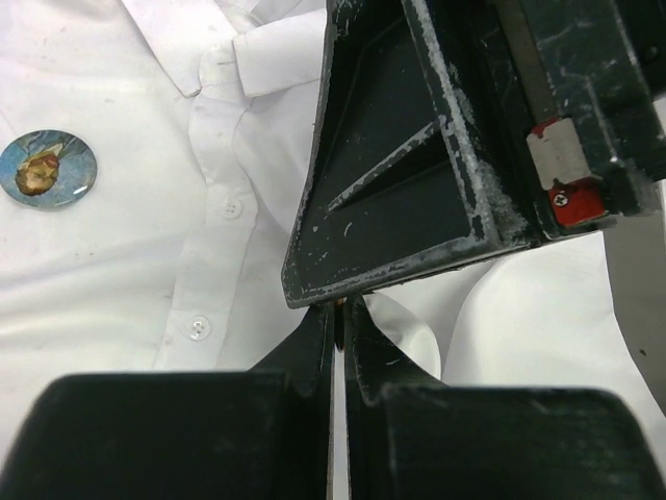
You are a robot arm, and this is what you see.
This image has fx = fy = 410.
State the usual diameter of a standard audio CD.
A standard audio CD is 12 centimetres across.
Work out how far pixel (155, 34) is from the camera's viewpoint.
23.5cm.
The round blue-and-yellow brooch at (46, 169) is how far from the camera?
20.3cm.
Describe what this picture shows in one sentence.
A black gripper with worn edges hovers over a white buttoned shirt, with a shiny oval ornament lying on the fabric to the left.
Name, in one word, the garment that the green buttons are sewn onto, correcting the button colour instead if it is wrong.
White
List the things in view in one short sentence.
There is a white shirt with buttons, a glossy oval ornament, a scuffed black gripper and a small red and silver part.
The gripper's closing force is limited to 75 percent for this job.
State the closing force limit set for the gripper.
The closing force is limited to 75 percent.
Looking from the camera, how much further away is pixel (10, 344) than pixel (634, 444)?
14.8cm.
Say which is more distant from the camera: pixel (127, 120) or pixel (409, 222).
Pixel (127, 120).
